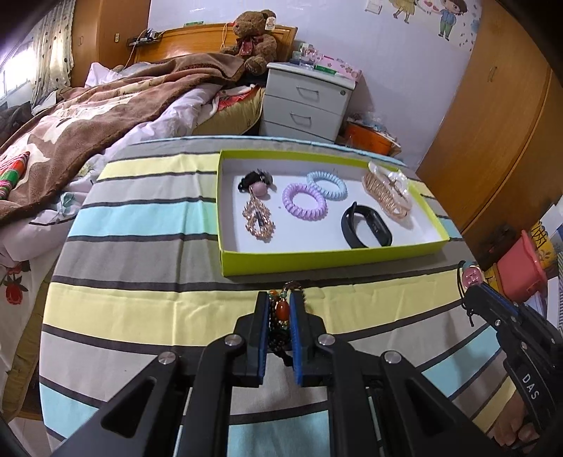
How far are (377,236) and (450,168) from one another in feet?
3.46

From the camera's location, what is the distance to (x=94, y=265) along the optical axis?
0.490ft

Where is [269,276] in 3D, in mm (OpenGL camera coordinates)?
(-8, -30, -182)

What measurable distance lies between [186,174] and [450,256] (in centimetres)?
39.1

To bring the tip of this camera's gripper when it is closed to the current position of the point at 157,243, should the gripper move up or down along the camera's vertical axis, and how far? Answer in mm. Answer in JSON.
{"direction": "up", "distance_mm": 33}

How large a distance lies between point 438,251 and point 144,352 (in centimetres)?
36.1

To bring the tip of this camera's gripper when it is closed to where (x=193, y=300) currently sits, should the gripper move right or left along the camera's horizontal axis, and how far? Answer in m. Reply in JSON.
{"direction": "left", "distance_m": 0.067}

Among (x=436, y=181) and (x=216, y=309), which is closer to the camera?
(x=216, y=309)

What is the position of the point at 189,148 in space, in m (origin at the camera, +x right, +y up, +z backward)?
(-0.134, 0.142, -0.287)

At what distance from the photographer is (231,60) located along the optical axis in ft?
2.64

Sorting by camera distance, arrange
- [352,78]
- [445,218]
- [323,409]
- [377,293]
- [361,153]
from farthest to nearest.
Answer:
[352,78] > [361,153] > [445,218] > [377,293] > [323,409]

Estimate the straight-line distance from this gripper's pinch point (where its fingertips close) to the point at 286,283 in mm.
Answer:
52

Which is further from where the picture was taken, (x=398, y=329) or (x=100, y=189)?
(x=100, y=189)

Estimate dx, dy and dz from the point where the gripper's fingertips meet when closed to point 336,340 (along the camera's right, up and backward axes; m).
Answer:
(0.024, -0.005, 0.052)

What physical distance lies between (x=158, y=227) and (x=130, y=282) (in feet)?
0.21

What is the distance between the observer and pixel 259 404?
0.12m

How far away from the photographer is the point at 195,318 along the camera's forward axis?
0.15 metres

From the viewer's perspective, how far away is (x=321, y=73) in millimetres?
760

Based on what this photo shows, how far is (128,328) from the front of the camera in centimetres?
12.8

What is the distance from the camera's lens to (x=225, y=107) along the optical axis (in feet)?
2.42

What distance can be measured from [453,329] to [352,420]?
0.775 ft

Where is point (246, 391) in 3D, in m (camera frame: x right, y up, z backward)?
(-0.022, -0.103, -0.122)

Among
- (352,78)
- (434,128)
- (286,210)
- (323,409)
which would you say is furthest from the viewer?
(434,128)

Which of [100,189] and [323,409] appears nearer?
[323,409]

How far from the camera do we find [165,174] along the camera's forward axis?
0.795ft

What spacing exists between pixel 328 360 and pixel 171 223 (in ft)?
0.62

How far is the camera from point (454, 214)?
2.385 ft
